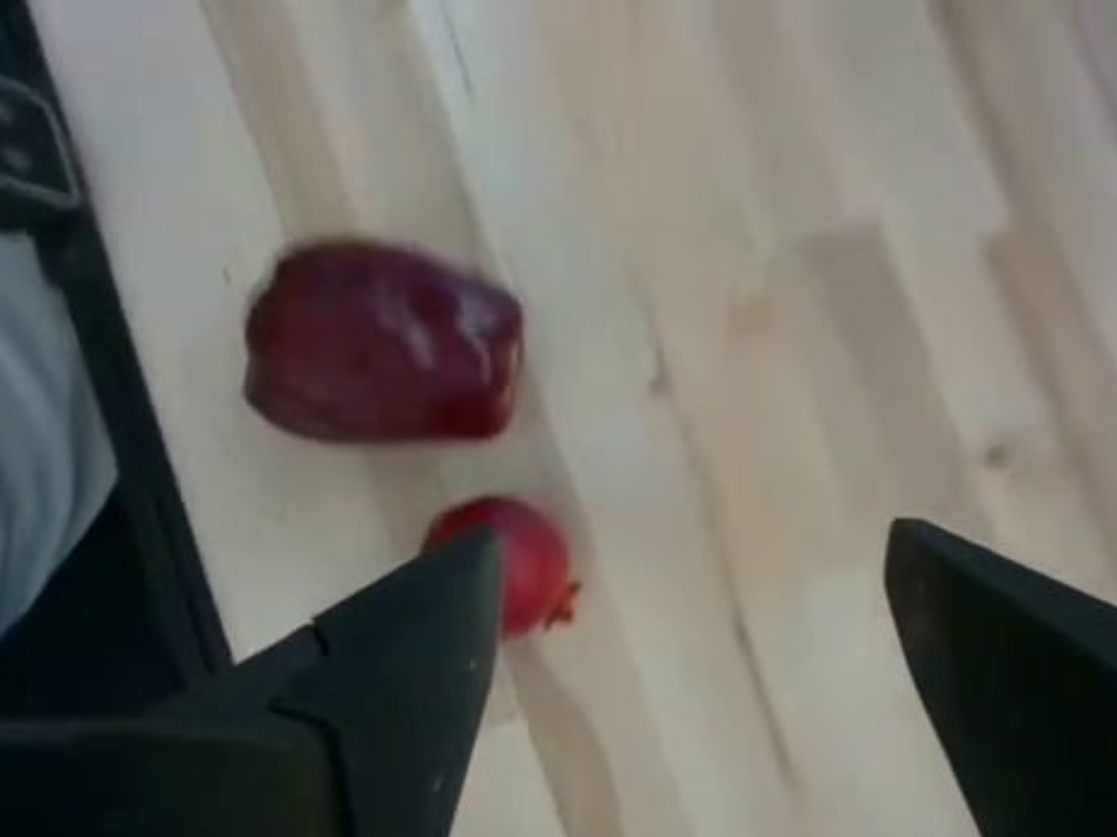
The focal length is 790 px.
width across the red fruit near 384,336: 8 centimeters
